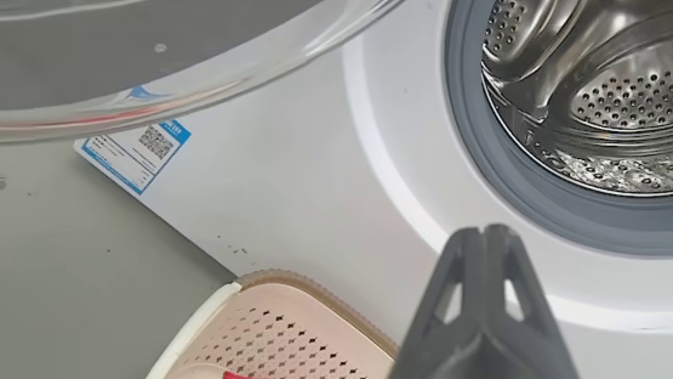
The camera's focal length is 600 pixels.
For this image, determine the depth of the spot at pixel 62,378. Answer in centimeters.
About 56.8 cm

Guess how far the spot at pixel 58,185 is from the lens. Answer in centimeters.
About 67.1 cm

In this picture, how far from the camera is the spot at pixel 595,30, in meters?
About 0.777 m

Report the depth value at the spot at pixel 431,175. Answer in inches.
About 21.2 in

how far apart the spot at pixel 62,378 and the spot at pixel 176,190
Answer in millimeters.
About 190 mm

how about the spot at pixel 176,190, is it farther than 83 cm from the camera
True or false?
False

